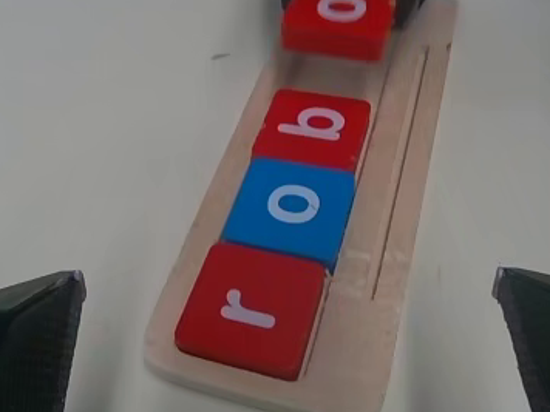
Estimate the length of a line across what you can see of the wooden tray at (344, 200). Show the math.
Actual size ~ 5.4 cm
Edge pixels: (217, 169), (418, 219)
Size in pixels = sqrt((418 - 217)**2 + (219 - 169)**2) = 207 px
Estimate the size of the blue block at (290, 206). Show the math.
Actual size ~ 2.8 cm
Edge pixels: (239, 192), (346, 222)
Size in pixels = sqrt((346 - 239)**2 + (222 - 192)**2) = 111 px
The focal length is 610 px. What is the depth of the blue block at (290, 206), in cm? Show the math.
Distance from the camera = focal length * actual size / size in pixels = 610 * 2.8 / 111 = 15.4 cm
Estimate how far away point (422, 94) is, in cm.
17.6
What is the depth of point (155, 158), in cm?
17.9
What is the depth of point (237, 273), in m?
0.138
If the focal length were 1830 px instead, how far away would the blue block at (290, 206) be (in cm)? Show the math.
Distance from the camera = focal length * actual size / size in pixels = 1830 * 2.8 / 111 = 46.2 cm
